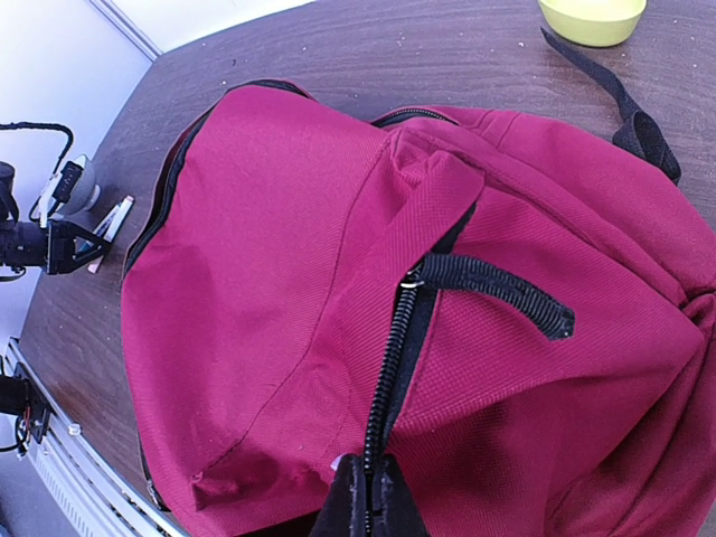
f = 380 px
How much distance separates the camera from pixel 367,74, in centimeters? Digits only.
37.6
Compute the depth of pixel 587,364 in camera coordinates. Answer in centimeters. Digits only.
10.5
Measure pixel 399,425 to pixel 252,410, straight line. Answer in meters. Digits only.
0.126
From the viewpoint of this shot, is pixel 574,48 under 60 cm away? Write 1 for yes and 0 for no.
1
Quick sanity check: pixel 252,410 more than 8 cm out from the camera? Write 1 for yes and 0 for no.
1
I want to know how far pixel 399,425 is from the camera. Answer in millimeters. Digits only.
90
